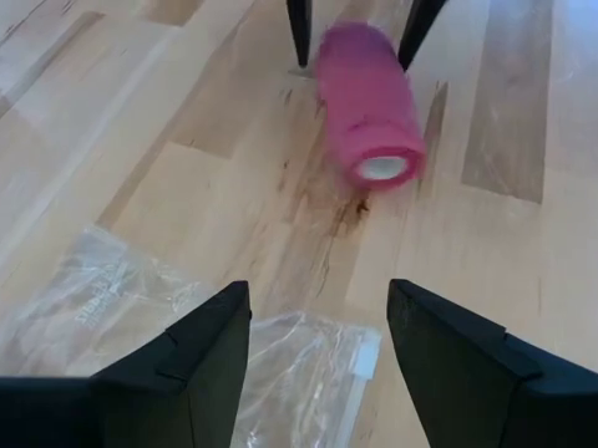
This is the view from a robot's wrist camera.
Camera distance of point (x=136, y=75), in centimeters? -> about 28.5 centimeters
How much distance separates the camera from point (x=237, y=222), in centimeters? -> about 22.6 centimeters
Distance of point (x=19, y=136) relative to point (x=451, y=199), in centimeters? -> about 27.8 centimeters
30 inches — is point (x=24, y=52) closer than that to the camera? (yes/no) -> yes
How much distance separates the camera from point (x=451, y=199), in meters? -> about 0.236 meters
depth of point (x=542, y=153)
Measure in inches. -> about 10.0 inches
